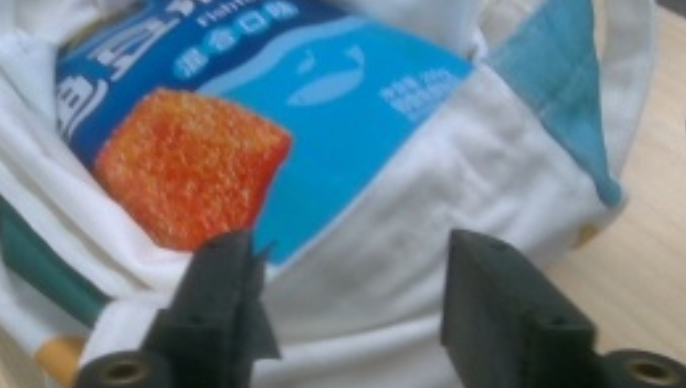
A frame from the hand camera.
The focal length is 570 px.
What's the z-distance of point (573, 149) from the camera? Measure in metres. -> Looks like 0.173 m.
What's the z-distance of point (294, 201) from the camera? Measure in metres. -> Looks like 0.174 m.
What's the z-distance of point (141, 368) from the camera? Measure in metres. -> Looks like 0.068 m.
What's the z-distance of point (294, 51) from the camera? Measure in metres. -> Looks like 0.218 m.
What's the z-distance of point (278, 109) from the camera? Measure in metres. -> Looks like 0.198 m.
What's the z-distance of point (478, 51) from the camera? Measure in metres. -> Looks like 0.233 m.
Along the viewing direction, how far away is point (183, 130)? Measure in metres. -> Close to 0.203 m.
